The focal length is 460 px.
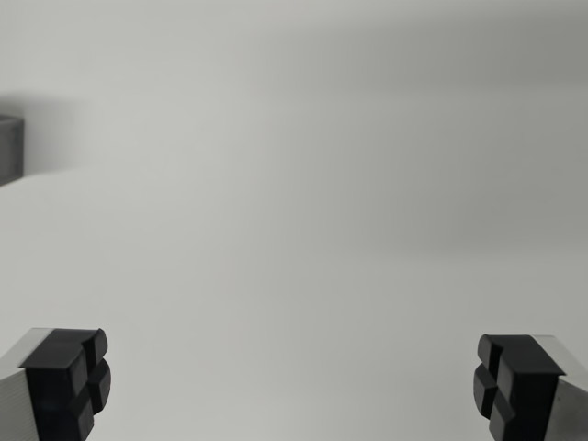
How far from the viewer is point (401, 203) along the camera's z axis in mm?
416

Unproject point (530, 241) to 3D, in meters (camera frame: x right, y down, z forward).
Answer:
(0.208, 0.017, 0.423)

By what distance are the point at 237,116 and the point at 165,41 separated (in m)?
0.08

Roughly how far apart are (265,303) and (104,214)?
0.17 metres

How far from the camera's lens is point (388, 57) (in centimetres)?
38.0

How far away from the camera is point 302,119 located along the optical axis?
397mm

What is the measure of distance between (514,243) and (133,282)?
14.01 inches

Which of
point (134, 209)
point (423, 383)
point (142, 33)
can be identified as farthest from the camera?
point (423, 383)

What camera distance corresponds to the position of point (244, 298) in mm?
449

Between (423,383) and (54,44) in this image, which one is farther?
(423,383)

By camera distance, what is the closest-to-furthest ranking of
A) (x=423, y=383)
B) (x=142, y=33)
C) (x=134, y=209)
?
1. (x=142, y=33)
2. (x=134, y=209)
3. (x=423, y=383)

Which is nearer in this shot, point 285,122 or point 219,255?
point 285,122

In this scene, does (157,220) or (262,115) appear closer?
(262,115)

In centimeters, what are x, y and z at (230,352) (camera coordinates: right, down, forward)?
(-7.1, 13.1, 46.7)

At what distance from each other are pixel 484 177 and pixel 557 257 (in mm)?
104

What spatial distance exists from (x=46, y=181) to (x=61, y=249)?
0.07 metres

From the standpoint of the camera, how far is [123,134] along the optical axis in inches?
15.93

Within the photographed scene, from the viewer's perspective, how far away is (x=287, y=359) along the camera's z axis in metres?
0.47

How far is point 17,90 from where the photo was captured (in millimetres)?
396

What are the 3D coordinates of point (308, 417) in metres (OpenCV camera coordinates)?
(0.008, 0.204, 0.488)

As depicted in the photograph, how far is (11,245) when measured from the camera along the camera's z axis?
1.440ft

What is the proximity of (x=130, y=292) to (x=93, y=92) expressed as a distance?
7.33 inches

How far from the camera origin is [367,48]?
378 mm
